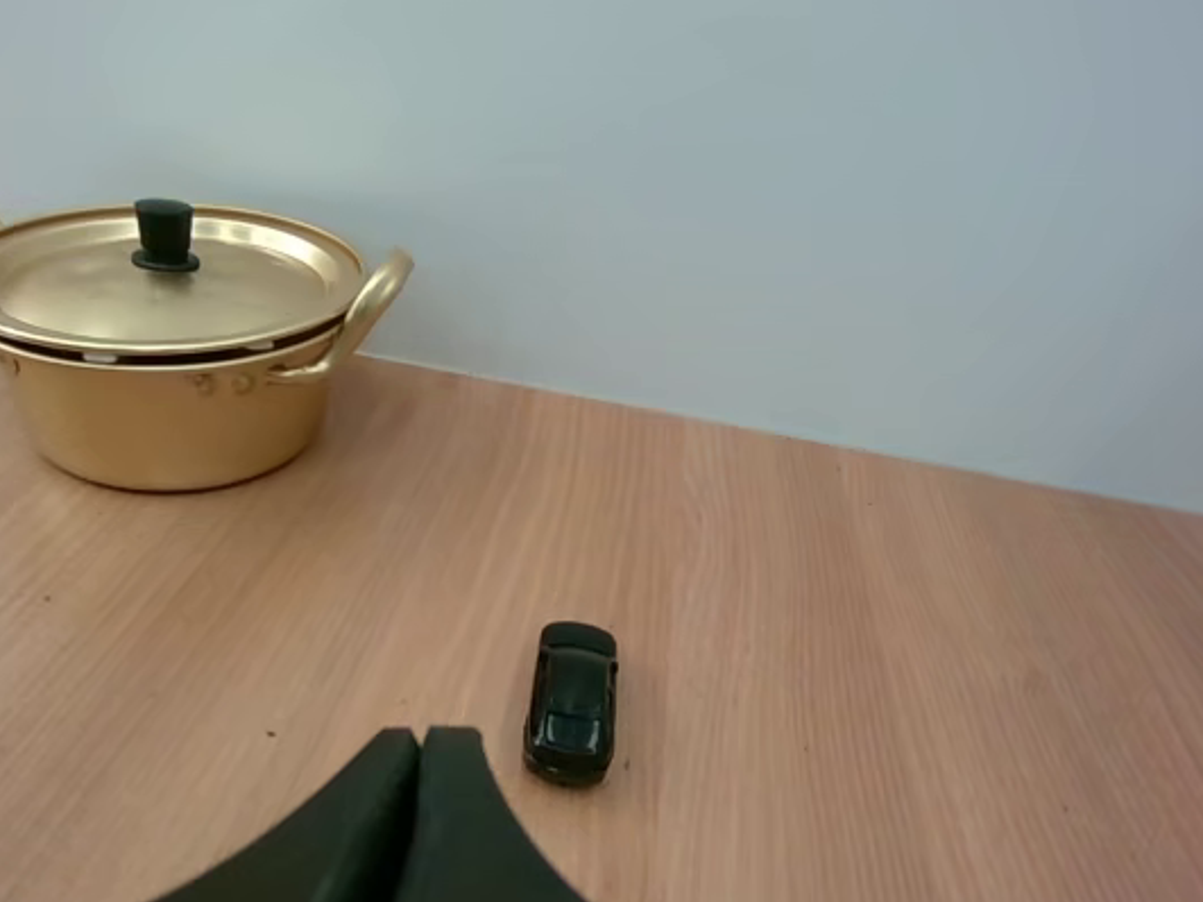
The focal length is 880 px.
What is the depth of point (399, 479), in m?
0.398
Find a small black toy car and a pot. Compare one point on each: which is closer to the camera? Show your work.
Small black toy car: pixel (574, 696), depth ≈ 27.6 cm
Pot: pixel (159, 370), depth ≈ 31.7 cm
Depths: 27.6 < 31.7
Answer: small black toy car
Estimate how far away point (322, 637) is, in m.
0.310
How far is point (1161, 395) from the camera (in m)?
0.437
